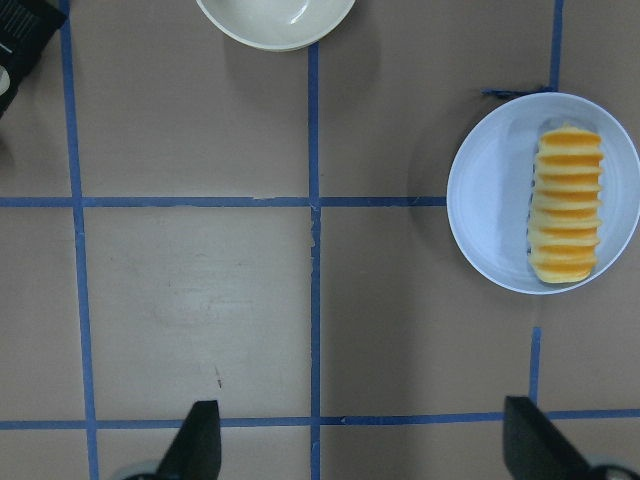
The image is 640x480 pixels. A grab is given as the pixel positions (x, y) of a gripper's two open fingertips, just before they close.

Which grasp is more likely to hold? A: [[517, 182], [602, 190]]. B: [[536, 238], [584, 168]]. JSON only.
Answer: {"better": "A", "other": "too_narrow"}

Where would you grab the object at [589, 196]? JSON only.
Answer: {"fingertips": [[519, 201], [601, 211]]}

